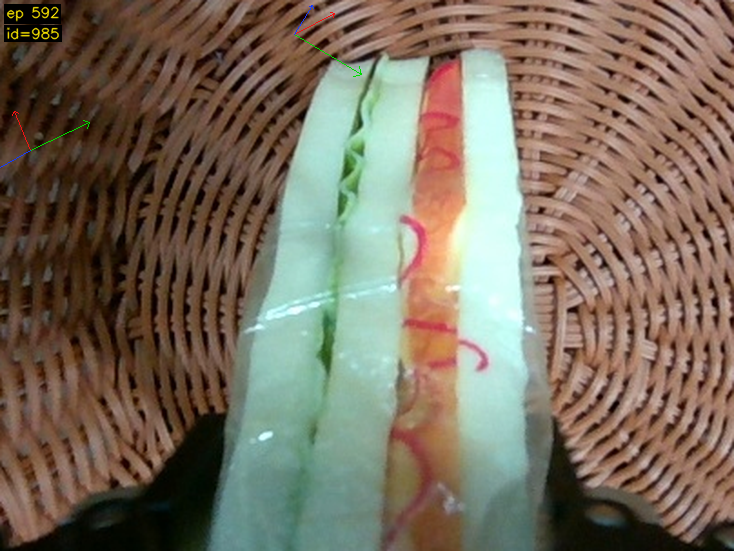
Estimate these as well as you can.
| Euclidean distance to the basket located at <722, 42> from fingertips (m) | 0.142 |
